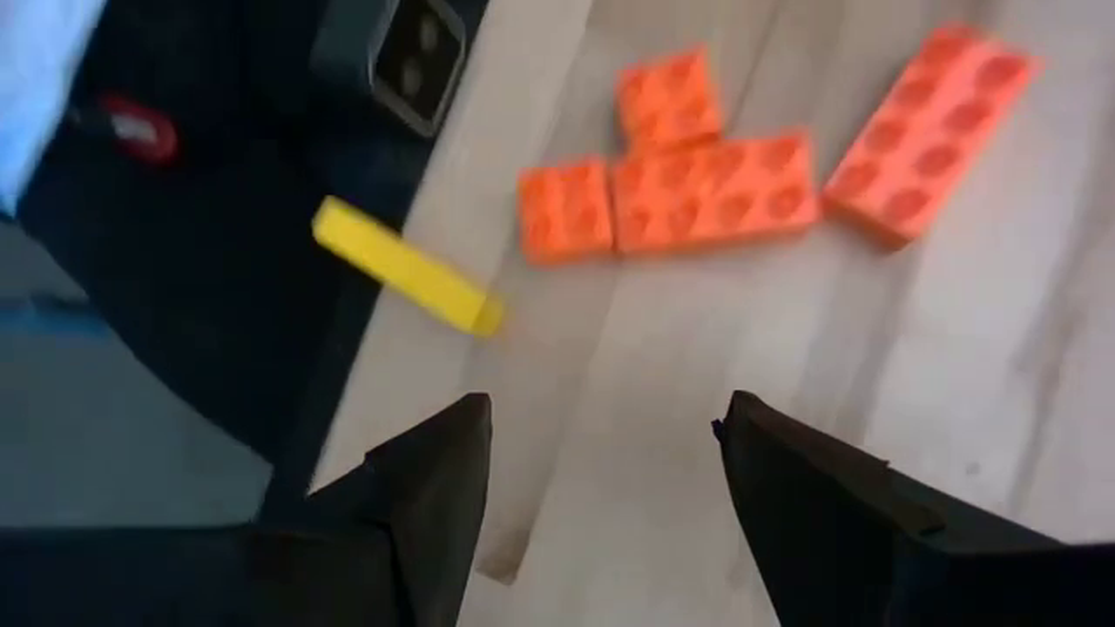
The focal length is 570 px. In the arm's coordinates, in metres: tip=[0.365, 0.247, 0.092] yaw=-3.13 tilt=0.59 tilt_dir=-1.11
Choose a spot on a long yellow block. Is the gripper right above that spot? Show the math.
Long yellow block: pixel (351, 234)
Where the gripper would land: (663, 411)
Error right in the image ≈ -0.115 m
Error up in the image ≈ 0.066 m
Image right, in the arm's axes = (cos(yaw), sin(yaw)) = (cos(-3.13), sin(-3.13)) = (-1.000, -0.012)
Image up, in the arm's axes = (-sin(yaw), cos(yaw)) = (0.012, -1.000)
Move = error right × image right + error up × image up = -0.115 × (-1.000, -0.012) + 0.066 × (0.012, -1.000) = (0.116, -0.065) m
New position = tip + move = (0.365, 0.247) + (0.116, -0.065) = (0.481, 0.182) m
Distance to move = √(0.116² + (-0.065)²) = 0.133 m
Lined up (within 0.02 m)? 0.133 ≥ 0.02, so no
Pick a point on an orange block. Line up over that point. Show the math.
Orange block: pixel (966, 77)
Where the gripper would land: (663, 411)
Error right in the image ≈ 0.095 m
Error up in the image ≈ 0.100 m
Image right, in the arm's axes = (cos(yaw), sin(yaw)) = (cos(-3.13), sin(-3.13)) = (-1.000, -0.012)
Image up, in the arm's axes = (-sin(yaw), cos(yaw)) = (0.012, -1.000)
Move = error right × image right + error up × image up = 0.095 × (-1.000, -0.012) + 0.100 × (0.012, -1.000) = (-0.094, -0.101) m
New position = tip + move = (0.365, 0.247) + (-0.094, -0.101) = (0.271, 0.146) m
Distance to move = √((-0.094)² + (-0.101)²) = 0.138 m
Lined up to begin with (within 0.02 m)? 0.138 ≥ 0.02, so no
